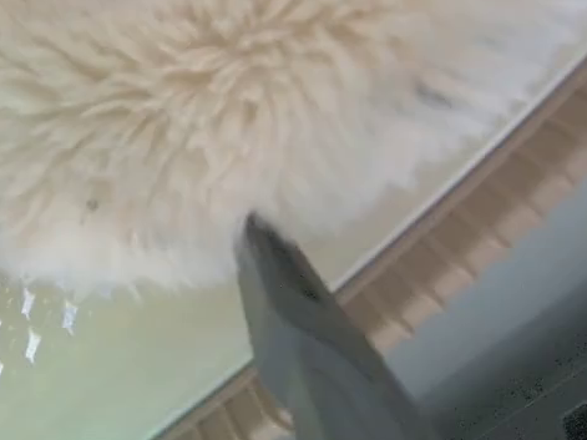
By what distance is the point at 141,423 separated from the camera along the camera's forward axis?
0.109 metres

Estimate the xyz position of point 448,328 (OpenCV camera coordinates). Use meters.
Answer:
(0.078, 0.058, 0.361)

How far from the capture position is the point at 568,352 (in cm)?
39.8

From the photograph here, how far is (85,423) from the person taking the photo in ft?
0.369

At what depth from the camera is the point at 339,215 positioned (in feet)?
0.347

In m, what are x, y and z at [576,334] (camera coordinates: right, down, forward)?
(0.152, 0.063, 0.392)

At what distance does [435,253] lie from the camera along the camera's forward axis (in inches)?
4.10

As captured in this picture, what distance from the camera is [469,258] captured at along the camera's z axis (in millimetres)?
103

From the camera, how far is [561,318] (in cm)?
38.2

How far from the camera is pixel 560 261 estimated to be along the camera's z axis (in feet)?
1.183

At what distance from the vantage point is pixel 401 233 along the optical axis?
0.349ft
